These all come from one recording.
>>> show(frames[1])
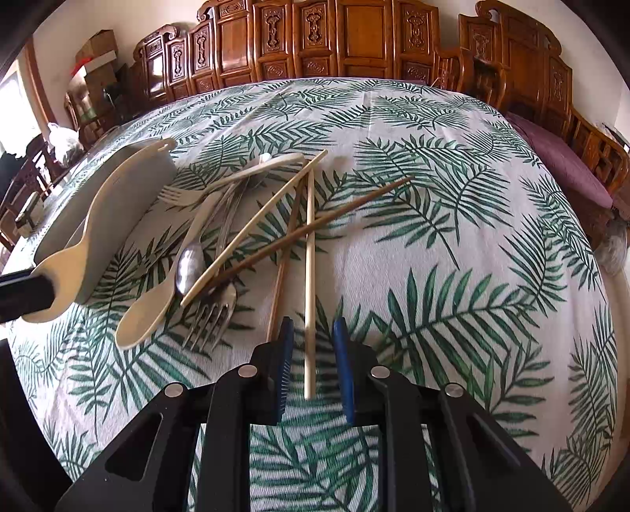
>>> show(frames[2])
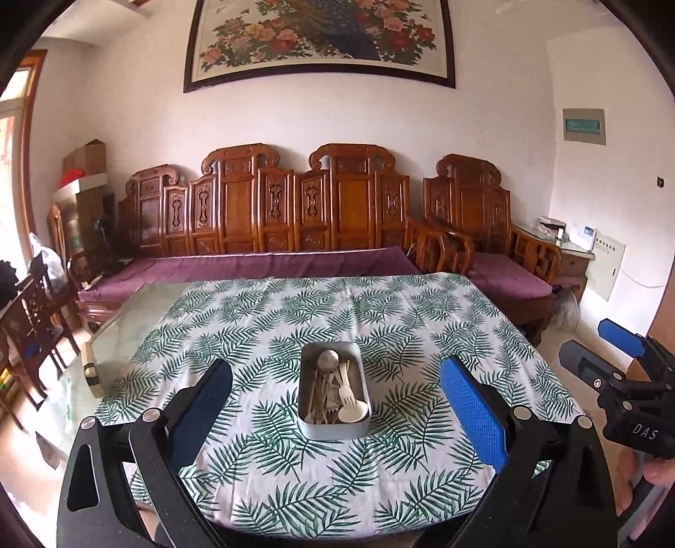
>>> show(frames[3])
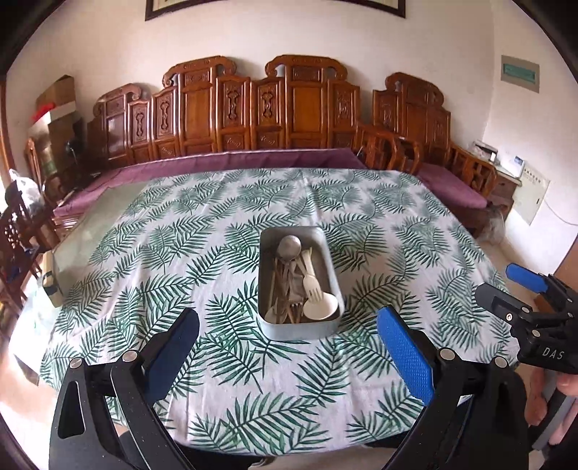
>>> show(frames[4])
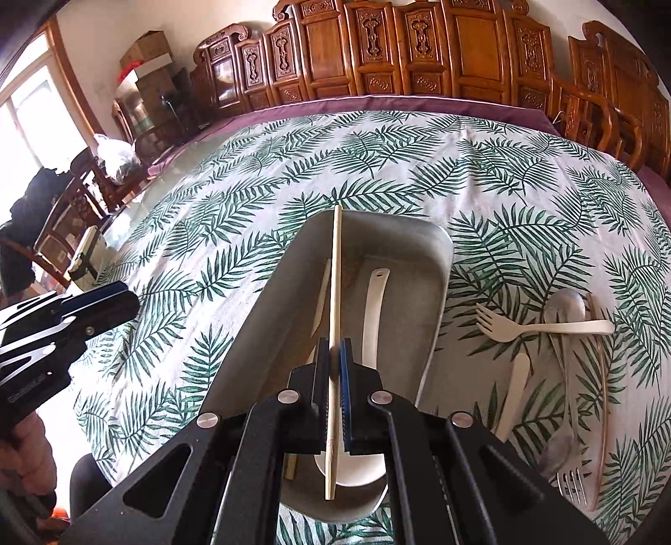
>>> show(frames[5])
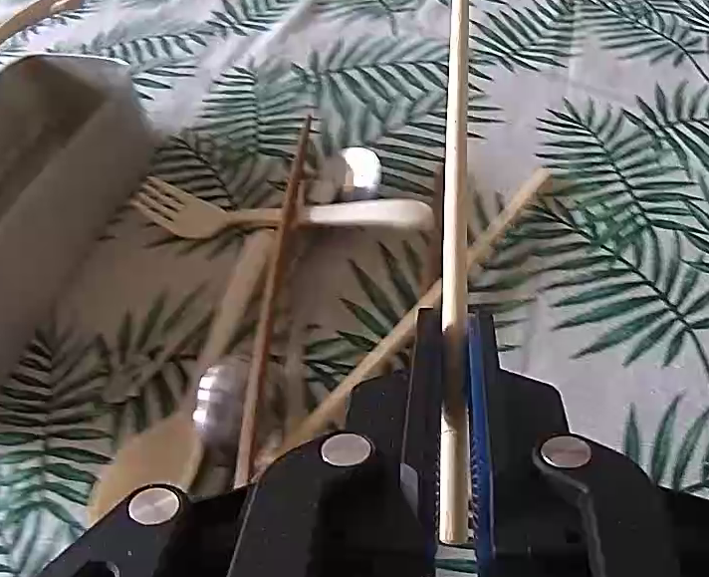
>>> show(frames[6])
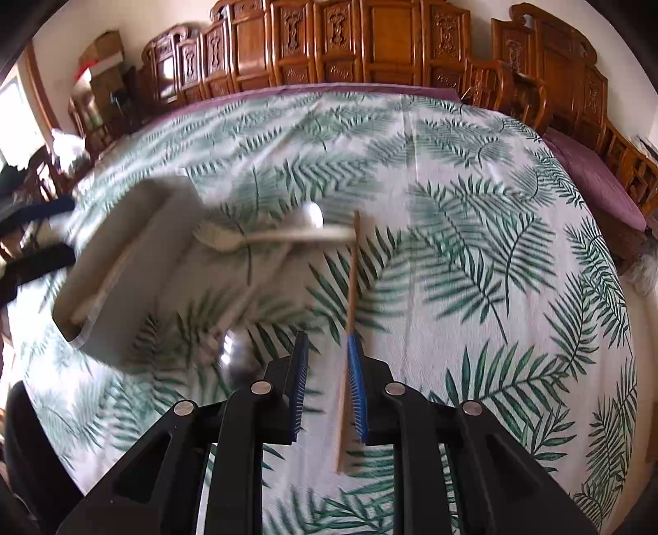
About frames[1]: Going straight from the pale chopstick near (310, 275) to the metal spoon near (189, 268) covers 83 millimetres.
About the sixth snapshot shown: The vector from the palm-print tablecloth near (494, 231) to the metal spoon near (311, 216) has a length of 176 millimetres.
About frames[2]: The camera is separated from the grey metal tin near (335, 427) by 356 millimetres.
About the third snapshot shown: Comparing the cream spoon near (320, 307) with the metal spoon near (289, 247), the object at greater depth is the metal spoon.
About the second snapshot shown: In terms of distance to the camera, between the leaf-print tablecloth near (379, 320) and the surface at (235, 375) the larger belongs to the leaf-print tablecloth near (379, 320).
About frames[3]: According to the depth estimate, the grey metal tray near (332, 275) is 356 millimetres from the camera.
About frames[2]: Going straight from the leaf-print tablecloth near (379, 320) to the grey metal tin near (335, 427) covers 386 millimetres.
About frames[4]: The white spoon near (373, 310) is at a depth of 189 millimetres.
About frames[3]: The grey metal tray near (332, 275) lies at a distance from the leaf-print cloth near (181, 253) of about 320 millimetres.
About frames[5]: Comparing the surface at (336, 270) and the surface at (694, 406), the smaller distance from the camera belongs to the surface at (694, 406).
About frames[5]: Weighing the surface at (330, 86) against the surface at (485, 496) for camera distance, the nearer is the surface at (485, 496).
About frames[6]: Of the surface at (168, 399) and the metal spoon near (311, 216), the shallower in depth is the surface at (168, 399).
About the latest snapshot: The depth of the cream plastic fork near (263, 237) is 223 millimetres.
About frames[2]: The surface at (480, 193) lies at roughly 1519 millimetres from the camera.
